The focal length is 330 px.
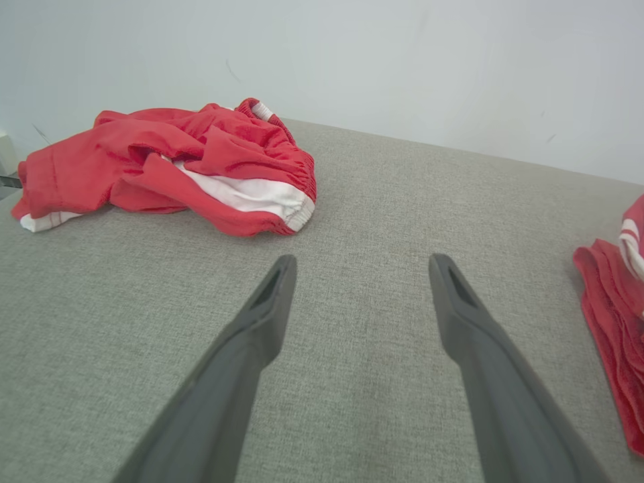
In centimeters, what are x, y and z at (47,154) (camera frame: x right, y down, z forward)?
(-22.8, -7.3, 29.4)

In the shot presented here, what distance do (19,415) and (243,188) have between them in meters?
0.161

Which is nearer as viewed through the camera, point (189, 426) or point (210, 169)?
point (189, 426)

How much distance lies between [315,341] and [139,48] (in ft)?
2.144

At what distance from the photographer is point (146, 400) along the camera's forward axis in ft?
0.525

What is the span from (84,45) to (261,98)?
329 mm

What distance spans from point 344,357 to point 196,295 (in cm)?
9.6

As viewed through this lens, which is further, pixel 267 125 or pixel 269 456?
pixel 267 125

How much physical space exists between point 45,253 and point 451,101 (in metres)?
0.565

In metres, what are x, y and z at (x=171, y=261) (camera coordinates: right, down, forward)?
(-0.096, 0.013, 0.221)

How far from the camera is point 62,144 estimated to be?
0.995ft

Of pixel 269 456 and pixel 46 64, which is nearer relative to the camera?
pixel 269 456

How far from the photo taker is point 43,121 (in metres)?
0.724

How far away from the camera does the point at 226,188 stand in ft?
0.744

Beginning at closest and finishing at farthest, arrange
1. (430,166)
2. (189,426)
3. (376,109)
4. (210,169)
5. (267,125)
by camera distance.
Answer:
(189,426), (210,169), (267,125), (430,166), (376,109)

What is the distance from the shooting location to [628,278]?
17.8 cm

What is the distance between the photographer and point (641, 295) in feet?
0.549

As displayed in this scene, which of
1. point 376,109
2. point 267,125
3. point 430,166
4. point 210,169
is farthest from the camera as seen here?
point 376,109

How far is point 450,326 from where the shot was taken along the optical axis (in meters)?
0.080

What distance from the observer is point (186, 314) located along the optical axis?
7.57 inches

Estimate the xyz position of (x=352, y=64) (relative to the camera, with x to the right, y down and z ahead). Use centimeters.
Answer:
(5.1, -29.2, 54.4)

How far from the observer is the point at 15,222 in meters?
0.259

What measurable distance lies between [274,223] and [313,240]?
32mm
